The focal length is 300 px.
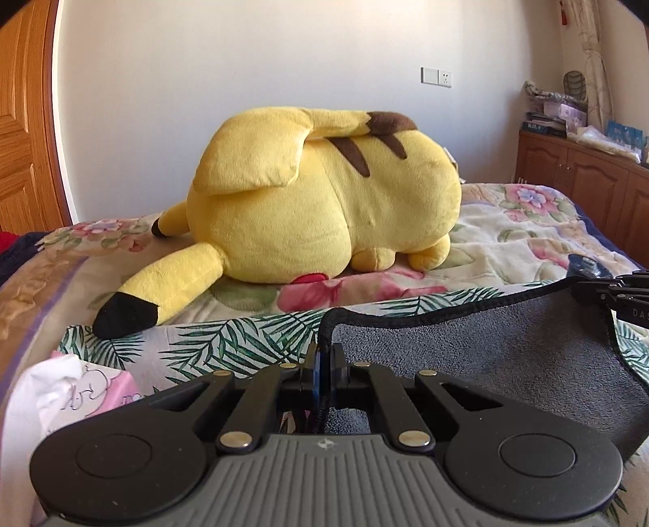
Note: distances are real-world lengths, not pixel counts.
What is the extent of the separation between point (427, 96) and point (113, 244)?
53.17 inches

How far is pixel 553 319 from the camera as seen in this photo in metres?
0.191

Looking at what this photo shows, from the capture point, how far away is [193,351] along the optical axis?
236mm

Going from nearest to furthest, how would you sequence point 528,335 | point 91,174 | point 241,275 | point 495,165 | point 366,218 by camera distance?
point 528,335 → point 241,275 → point 366,218 → point 91,174 → point 495,165

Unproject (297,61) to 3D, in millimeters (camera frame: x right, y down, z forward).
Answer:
(-123, -904, 1007)

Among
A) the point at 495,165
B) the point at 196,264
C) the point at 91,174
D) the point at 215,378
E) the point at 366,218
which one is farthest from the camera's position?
the point at 495,165

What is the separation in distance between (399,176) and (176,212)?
345mm

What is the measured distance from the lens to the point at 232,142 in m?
0.278

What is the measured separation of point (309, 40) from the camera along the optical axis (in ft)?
3.151

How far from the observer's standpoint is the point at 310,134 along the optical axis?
0.329 metres

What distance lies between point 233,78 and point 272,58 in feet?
0.589

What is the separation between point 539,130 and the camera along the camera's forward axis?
1126 millimetres

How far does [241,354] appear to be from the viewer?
236 millimetres

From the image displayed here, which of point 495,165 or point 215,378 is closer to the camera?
point 215,378

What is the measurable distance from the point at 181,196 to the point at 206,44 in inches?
27.49

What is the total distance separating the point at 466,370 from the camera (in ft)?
0.553

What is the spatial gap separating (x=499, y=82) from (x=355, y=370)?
1704 millimetres

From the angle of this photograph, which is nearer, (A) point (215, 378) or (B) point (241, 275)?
(A) point (215, 378)

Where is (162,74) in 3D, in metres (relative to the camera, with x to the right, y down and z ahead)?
(-0.697, -0.872, 0.912)

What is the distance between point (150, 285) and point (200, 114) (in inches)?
43.99

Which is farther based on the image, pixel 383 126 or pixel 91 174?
pixel 91 174

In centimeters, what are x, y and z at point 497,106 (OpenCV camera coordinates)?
(88.1, -89.7, 118.7)

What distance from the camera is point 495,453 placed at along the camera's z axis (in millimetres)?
50
